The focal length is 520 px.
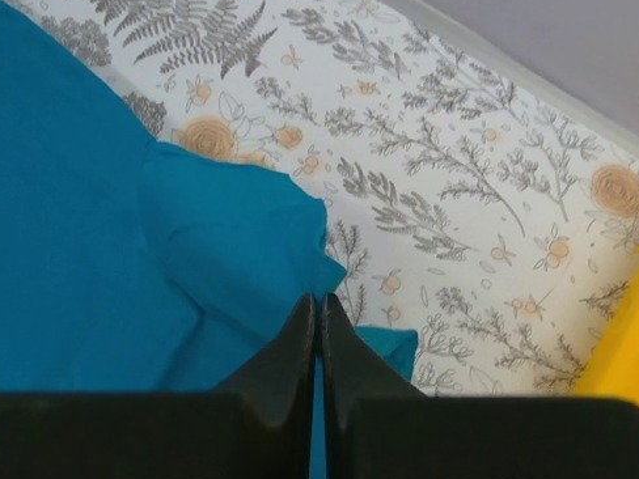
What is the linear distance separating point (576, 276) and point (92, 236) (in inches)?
12.49

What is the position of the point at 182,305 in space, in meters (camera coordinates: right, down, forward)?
(-0.084, 0.041, 0.317)

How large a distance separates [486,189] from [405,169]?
58 mm

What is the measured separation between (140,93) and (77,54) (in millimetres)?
61

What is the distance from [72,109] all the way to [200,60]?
0.320 feet

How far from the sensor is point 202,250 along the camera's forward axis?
1.005 ft

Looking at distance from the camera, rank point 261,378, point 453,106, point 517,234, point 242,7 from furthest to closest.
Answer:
point 242,7
point 453,106
point 517,234
point 261,378

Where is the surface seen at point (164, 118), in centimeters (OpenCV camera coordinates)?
(-11.1, -8.6, 36.8)

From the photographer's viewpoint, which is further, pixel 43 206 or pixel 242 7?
pixel 242 7

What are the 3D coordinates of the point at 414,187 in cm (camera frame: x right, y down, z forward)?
(6.5, -3.6, 35.4)

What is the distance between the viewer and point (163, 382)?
0.990ft

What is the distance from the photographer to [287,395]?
0.078m

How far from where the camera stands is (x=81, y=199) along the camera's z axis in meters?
0.339

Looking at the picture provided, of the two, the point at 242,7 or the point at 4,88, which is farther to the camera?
the point at 242,7

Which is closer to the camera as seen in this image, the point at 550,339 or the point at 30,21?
the point at 550,339

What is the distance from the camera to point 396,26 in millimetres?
397

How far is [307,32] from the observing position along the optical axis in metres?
0.394

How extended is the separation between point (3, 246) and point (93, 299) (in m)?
0.072

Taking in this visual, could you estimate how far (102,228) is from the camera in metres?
0.333

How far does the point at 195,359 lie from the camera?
309 millimetres

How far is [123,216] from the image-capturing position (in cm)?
33.4

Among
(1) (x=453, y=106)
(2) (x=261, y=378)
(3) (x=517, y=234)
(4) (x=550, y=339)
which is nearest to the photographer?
(2) (x=261, y=378)

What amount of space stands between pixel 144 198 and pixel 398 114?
18.6 cm
